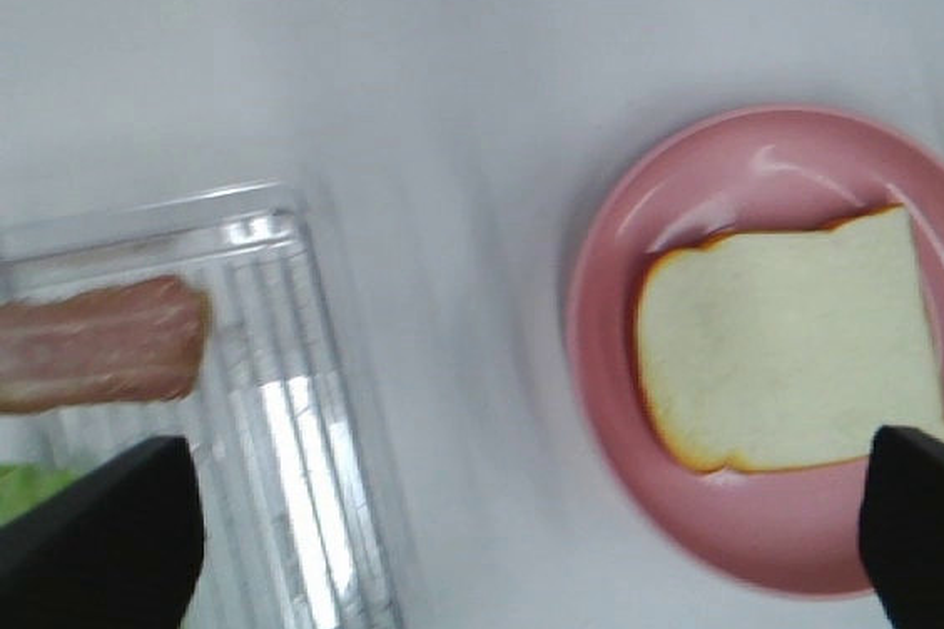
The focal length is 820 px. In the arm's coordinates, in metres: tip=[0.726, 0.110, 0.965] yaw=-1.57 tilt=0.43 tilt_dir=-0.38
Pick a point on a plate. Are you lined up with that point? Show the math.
Plate: at (771, 168)
Going straight down, the gripper lands at: (428, 363)
Offset right in the picture ≈ 0.151 m
Offset up in the picture ≈ 0.089 m
Picture right, in the arm's axes = (cos(yaw), sin(yaw)) = (cos(-1.57), sin(-1.57)) = (0.001, -1.000)
Picture up, in the arm's axes = (-sin(yaw), cos(yaw)) = (1.000, 0.001)
Move = offset right × picture right + offset up × picture up = 0.151 × (0.001, -1.000) + 0.089 × (1.000, 0.001) = (0.089, -0.151) m
Goal = tip + move = (0.726, 0.110) + (0.089, -0.151) = (0.815, -0.041) m
Distance to move = √(0.089² + (-0.151)²) = 0.175 m
Lined up (within 0.02 m)? 0.175 ≥ 0.02, so no
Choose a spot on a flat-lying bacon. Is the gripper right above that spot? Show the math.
Flat-lying bacon: at (109, 343)
Going straight down, the gripper lands at: (428, 363)
Offset right in the picture ≈ -0.124 m
Offset up in the picture ≈ 0.008 m
Picture right, in the arm's axes = (cos(yaw), sin(yaw)) = (cos(-1.57), sin(-1.57)) = (0.001, -1.000)
Picture up, in the arm's axes = (-sin(yaw), cos(yaw)) = (1.000, 0.001)
Move = offset right × picture right + offset up × picture up = -0.124 × (0.001, -1.000) + 0.008 × (1.000, 0.001) = (0.008, 0.124) m
Goal = tip + move = (0.726, 0.110) + (0.008, 0.124) = (0.734, 0.234) m
Distance to move = √(0.008² + 0.124²) = 0.124 m
Lined up (within 0.02 m)? 0.124 ≥ 0.02, so no
